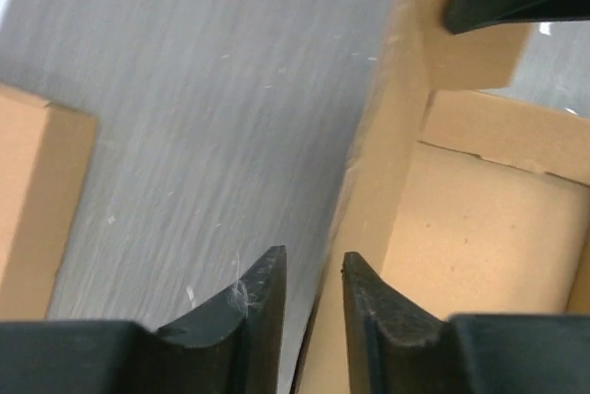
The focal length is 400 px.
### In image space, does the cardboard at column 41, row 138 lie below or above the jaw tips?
above

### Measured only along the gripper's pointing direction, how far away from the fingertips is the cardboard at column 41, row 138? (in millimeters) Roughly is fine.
206

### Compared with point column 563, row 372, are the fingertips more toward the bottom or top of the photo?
top

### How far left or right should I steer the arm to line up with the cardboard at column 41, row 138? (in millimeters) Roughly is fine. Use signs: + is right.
-261

